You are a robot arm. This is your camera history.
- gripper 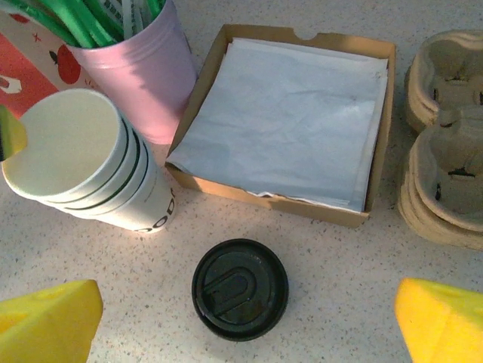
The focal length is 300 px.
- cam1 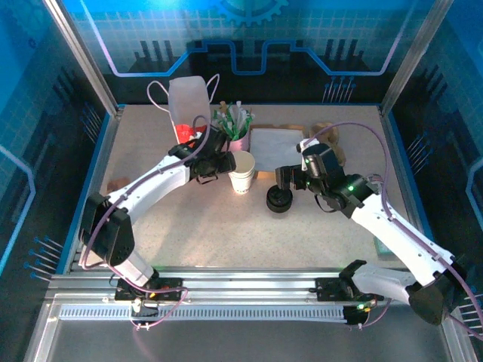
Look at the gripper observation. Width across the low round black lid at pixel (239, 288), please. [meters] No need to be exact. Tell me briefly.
Probably around 0.09 m.
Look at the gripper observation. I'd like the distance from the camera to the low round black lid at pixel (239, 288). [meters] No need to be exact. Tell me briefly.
Its depth is about 0.26 m.
